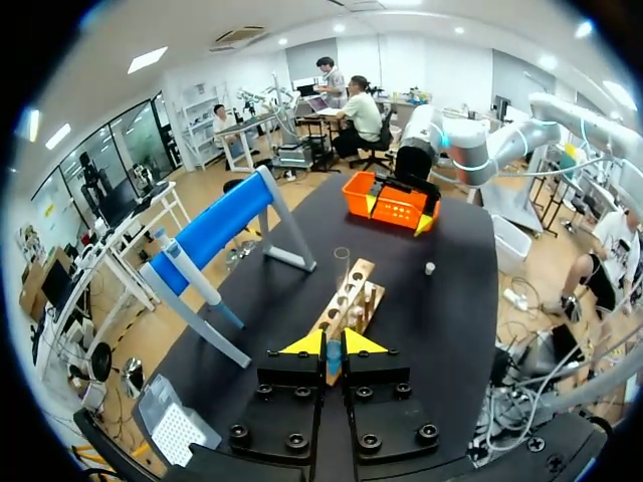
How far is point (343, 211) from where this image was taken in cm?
70.2

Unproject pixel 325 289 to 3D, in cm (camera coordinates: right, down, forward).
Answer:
(-1.7, 9.0, 49.9)

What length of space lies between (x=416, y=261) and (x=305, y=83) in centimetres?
633.3

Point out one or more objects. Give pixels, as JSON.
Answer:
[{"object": "rack", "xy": [348, 307]}]

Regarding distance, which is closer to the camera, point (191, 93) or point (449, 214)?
point (449, 214)

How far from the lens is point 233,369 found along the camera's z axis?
369 millimetres

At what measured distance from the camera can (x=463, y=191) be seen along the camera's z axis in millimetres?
2128

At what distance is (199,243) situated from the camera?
292mm

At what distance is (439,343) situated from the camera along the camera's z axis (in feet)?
1.221

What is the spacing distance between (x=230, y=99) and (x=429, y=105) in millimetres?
5105

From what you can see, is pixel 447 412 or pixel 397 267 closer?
pixel 447 412

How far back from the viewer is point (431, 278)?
0.487m

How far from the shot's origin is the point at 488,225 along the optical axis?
1.974 ft

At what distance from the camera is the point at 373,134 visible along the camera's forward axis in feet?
6.740

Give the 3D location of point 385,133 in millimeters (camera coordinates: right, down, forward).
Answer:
(593, -1330, 2079)

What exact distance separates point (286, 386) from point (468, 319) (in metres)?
0.469

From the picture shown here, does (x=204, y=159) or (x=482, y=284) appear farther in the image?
(x=204, y=159)

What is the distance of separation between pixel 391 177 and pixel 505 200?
2426 millimetres
